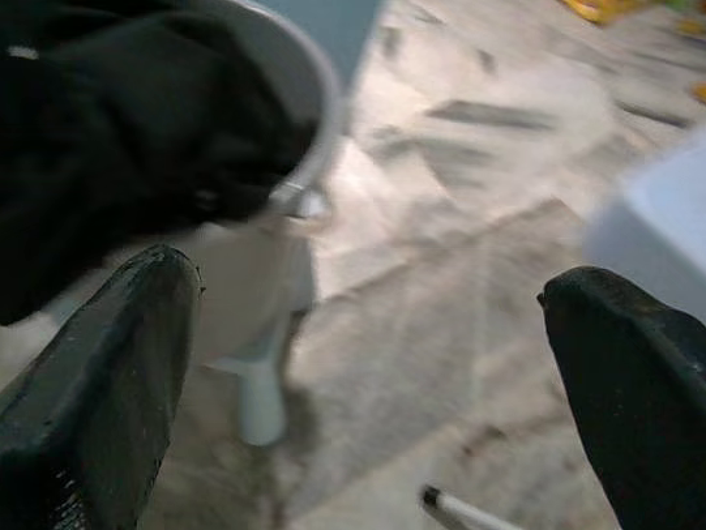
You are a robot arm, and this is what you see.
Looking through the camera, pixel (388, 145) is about 125 cm away.
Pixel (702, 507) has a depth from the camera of 6 cm.
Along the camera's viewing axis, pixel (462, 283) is 107 cm out.
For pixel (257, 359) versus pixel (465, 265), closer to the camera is pixel (257, 359).
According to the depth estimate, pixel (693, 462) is 7 cm from the camera.
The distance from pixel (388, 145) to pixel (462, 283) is 39 cm.
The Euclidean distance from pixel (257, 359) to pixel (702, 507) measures 61 cm.
